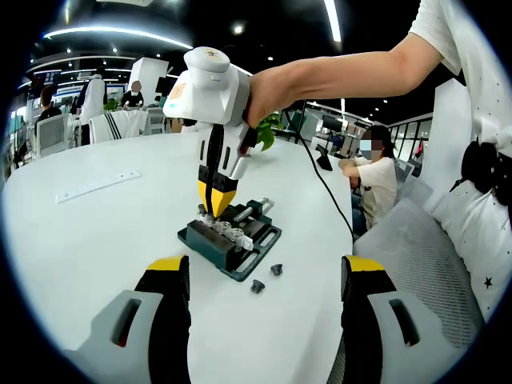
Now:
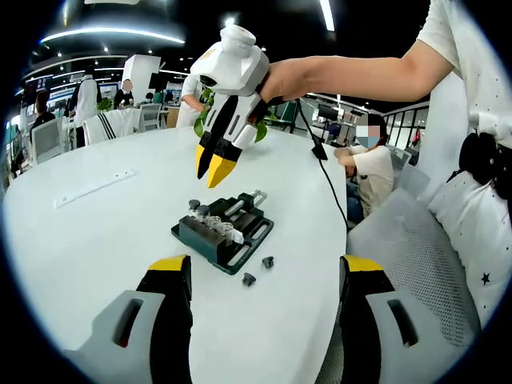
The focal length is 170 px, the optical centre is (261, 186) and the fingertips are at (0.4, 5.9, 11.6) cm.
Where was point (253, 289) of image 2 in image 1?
[261, 296]
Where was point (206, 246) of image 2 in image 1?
[214, 251]
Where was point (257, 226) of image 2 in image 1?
[265, 233]
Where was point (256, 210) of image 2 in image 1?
[264, 217]
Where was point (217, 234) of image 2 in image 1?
[226, 240]
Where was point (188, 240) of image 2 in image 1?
[195, 245]
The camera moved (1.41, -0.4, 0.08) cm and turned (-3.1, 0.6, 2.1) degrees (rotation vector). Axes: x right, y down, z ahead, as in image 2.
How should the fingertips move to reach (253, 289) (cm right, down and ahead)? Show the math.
Match in image 1: (261, 296)
Lens distortion: too large to triangulate
Depth by eye ≈ 20.0 cm
Right of the camera ≈ -1.2 cm
Down from the camera ≈ 14.0 cm
Offset = (right, down, depth) - fingertips = (-1.2, 14.0, 20.0) - (0.4, 5.9, 11.6) = (-1.6, 8.1, 8.4) cm
Would closing now pinch that exact spot? no
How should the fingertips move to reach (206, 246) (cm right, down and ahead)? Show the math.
Match in image 1: (214, 251)
Lens distortion: small
With the camera's turn undone = (214, 251) rotated by (3.1, -0.6, -2.1) degrees = (215, 242)
Shift in x = 215 - 206 = 9 px, too small to triangulate
Depth by eye ≈ 21.7 cm
Right of the camera ≈ -7.8 cm
Down from the camera ≈ 8.2 cm
Offset = (right, down, depth) - fingertips = (-7.8, 8.2, 21.7) - (0.4, 5.9, 11.6) = (-8.2, 2.3, 10.1) cm
Would closing now pinch that exact spot? no
